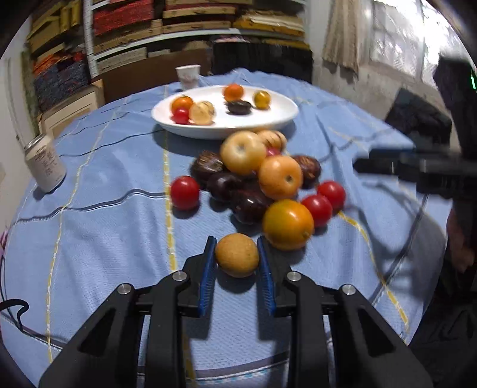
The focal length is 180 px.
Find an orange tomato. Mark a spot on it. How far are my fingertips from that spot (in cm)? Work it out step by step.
Where the fingertips would meet: at (235, 244), depth ≈ 13.1 cm
Orange tomato: at (287, 223), depth ≈ 11.8 cm
Forward = object depth − fingertip depth = 11.8 − 13.1 = -1.3 cm
Right of the fingertips ≈ 3.4 cm
Down from the fingertips ≈ -1.7 cm
Straight-line distance = √(forward² + right² + down²) = √((-1.3)² + 3.4² + (-1.7)²) = 4.0 cm
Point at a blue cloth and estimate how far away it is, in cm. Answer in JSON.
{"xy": [97, 233], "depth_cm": 14.2}
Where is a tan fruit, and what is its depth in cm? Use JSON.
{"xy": [235, 252], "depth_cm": 10.2}
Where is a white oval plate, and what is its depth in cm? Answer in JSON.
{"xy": [282, 111], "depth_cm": 31.3}
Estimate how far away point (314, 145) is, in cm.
25.0
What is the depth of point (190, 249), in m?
0.139
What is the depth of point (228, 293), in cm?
11.3
